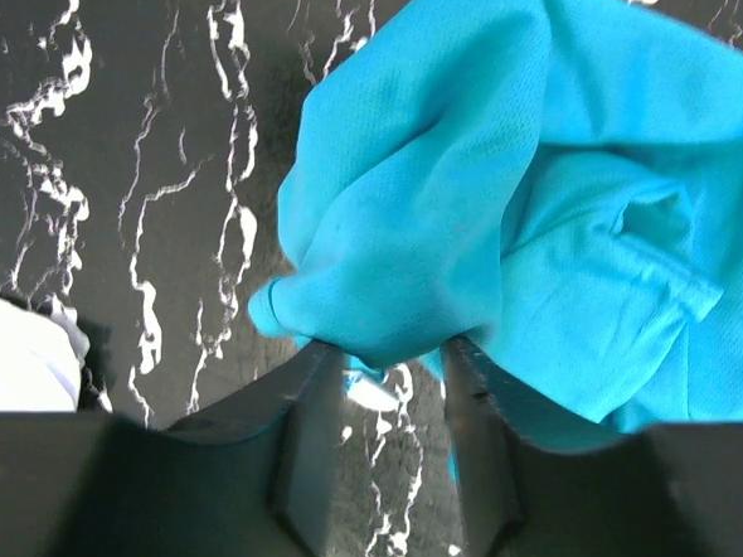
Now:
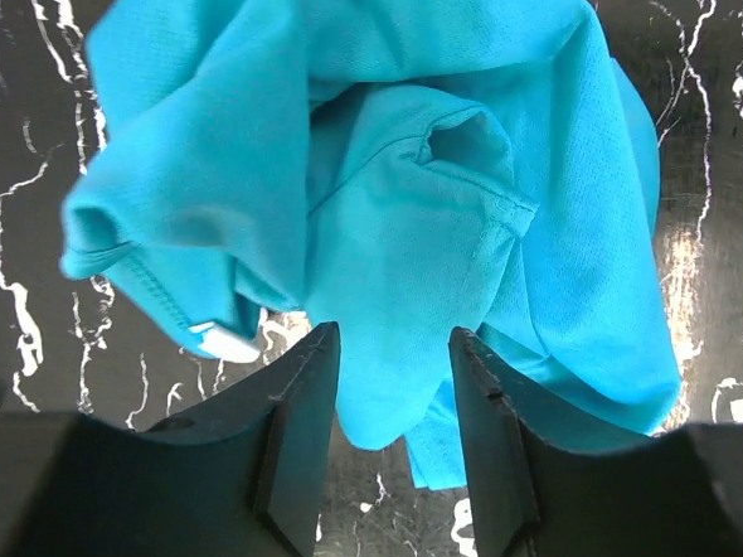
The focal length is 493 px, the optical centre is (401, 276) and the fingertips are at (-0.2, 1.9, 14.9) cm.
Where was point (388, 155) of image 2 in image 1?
[582, 224]
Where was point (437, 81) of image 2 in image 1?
[623, 149]
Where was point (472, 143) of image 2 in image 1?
[653, 216]
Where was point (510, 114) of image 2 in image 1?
[692, 188]
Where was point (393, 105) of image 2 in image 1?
[585, 172]
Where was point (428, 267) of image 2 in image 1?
[592, 336]
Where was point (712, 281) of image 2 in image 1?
out of view
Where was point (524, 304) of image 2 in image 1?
[683, 386]
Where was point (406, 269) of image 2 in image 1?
[568, 333]
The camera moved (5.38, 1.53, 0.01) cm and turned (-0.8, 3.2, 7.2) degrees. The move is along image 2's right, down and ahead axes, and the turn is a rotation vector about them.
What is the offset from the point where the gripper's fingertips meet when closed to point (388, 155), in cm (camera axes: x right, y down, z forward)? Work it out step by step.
Same point in image 1: (582, 224)
Lens distortion: small
Corrected for the turn = (582, 224) rotated by (0.8, -3.2, -7.2) degrees = (544, 198)
Shift in x = 544 − 388 = 156 px
Pixels from centre = 544 − 401 = 143 px
Depth = (focal length × move right − pixels from centre × move ahead) / shift = (493 × 5.38 − 143 × 0.01) / 156 = (2652.34 − 1.43) / 156 = 2650.91 / 156 = 17.0 cm
Right of the camera = (x − centre x) × depth / focal length = (388 − 401) × 17.0 / 493 = -0.4 cm
Down from the camera = (y − centre y) × depth / focal length = (155 − 276) × 17.0 / 493 = -4.2 cm
Offset = (right, down, depth) − fingertips = (-0.4, -4.2, 17.0) − (-0.2, 1.9, 14.9) = (-0.2, -6.1, 2.1) cm
Would the fingertips close on that exact spot? no
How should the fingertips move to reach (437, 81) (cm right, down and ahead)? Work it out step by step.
Same point in image 1: (623, 149)
Lens distortion: small
Corrected for the turn = (623, 149) rotated by (0.8, -3.2, -7.2) degrees = (574, 120)
Shift in x = 574 − 437 = 137 px
Pixels from centre = 574 − 401 = 173 px
Depth = (focal length × move right − pixels from centre × move ahead) / shift = (493 × 5.38 − 173 × 0.01) / 137 = (2652.34 − 1.73) / 137 = 2650.61 / 137 = 19.3 cm
Right of the camera = (x − centre x) × depth / focal length = (437 − 401) × 19.3 / 493 = 1.4 cm
Down from the camera = (y − centre y) × depth / focal length = (81 − 276) × 19.3 / 493 = -7.6 cm
Offset = (right, down, depth) − fingertips = (1.4, -7.6, 19.3) − (-0.2, 1.9, 14.9) = (1.6, -9.5, 4.4) cm
Would the fingertips close on that exact spot? no
